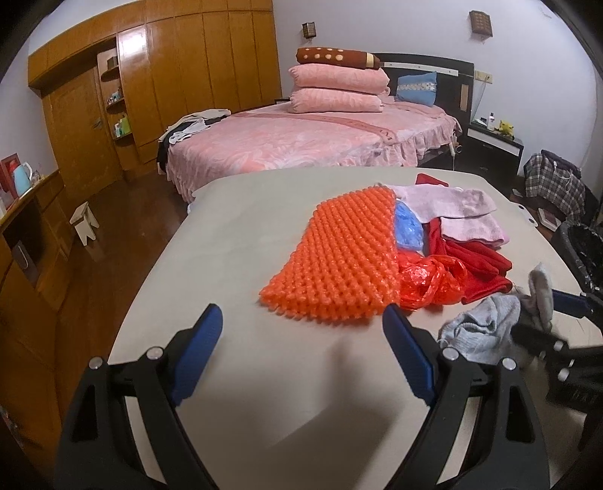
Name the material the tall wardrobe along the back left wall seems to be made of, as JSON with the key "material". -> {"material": "wood"}
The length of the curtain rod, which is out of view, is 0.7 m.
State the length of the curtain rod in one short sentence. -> The curtain rod is 0.7 m long.
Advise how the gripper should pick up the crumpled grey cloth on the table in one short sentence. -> Pinch a raised fold of the cloth gently and lift it slowly so it doesn't drag other items along.
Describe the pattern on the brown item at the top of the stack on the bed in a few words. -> Light spots on brown
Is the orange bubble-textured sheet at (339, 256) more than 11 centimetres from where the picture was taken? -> Yes.
